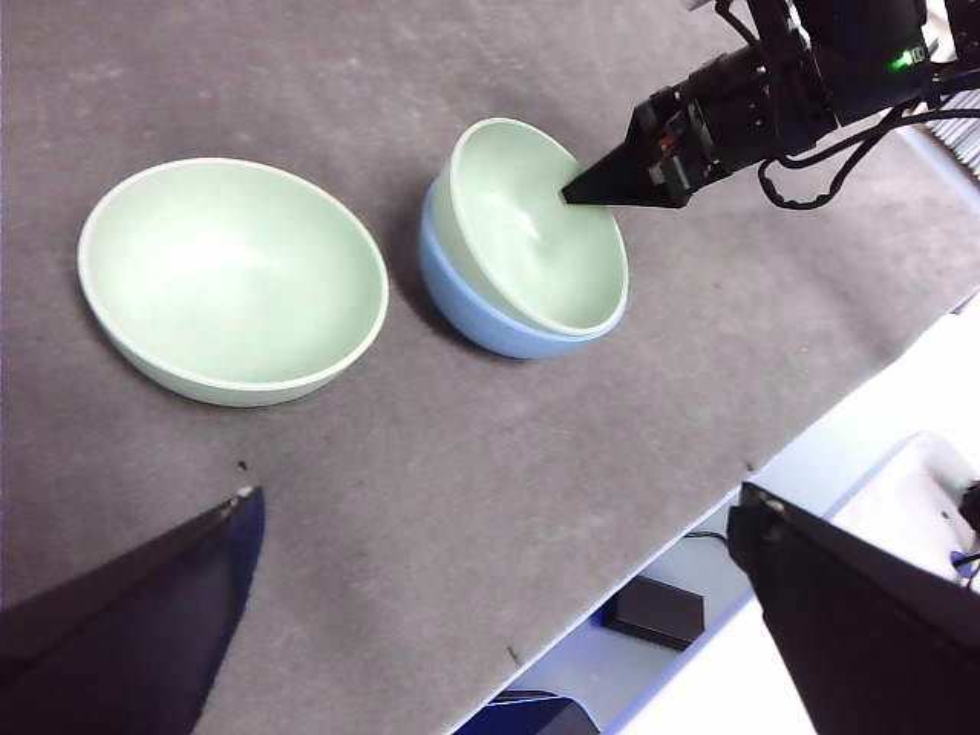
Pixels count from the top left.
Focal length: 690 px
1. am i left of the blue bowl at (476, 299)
No.
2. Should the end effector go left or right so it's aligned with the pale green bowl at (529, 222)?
From what I can see, right.
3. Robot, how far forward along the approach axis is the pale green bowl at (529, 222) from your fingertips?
About 357 mm.
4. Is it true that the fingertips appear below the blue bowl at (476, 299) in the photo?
Yes.
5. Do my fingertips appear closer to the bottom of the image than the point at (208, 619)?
No.
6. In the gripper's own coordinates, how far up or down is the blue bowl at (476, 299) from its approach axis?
You'd move 22 mm down.
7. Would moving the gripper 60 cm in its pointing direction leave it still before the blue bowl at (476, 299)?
No.
